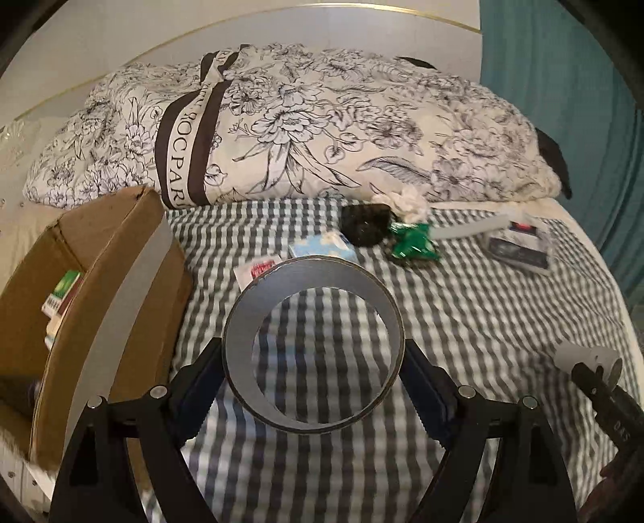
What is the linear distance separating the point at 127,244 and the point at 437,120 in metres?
0.530

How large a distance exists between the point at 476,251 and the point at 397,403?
0.266m

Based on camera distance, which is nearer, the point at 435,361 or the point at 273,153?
the point at 435,361

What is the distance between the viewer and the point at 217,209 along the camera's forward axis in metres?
0.398

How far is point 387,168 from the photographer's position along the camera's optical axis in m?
0.370

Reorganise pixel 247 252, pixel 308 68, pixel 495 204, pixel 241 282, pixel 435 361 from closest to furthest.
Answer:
pixel 435 361
pixel 241 282
pixel 247 252
pixel 495 204
pixel 308 68

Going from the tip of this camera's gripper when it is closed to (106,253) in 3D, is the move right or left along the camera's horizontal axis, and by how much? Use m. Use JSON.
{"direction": "left", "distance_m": 0.152}

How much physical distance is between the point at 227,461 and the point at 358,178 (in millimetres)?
408

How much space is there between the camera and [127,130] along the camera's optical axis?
370 millimetres

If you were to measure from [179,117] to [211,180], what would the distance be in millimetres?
170

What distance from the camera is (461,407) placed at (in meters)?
0.064

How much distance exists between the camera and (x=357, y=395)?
19.6 cm

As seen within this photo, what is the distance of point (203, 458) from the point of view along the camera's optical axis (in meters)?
0.155

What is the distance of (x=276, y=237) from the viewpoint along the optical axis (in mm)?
347

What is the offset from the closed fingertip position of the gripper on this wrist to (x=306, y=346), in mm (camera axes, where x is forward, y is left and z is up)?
(103, 6, -35)

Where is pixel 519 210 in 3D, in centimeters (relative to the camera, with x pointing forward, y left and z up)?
(26.5, -30.6, 9.7)

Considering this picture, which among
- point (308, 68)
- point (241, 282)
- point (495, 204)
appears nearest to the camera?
point (241, 282)

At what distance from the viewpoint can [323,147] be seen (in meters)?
0.366

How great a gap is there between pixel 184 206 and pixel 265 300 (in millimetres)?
383

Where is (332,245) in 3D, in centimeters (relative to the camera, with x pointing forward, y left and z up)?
(31.0, -2.4, 3.8)

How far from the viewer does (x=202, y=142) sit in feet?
1.228

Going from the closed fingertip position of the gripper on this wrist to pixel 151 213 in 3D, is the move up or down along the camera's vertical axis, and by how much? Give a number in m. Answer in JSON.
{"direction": "up", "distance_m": 0.095}

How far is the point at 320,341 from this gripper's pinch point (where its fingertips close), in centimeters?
11.2

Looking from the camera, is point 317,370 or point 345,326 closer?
point 317,370

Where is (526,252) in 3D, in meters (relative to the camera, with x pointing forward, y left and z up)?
(0.255, -0.304, 0.033)

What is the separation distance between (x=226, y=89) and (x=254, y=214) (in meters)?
0.335
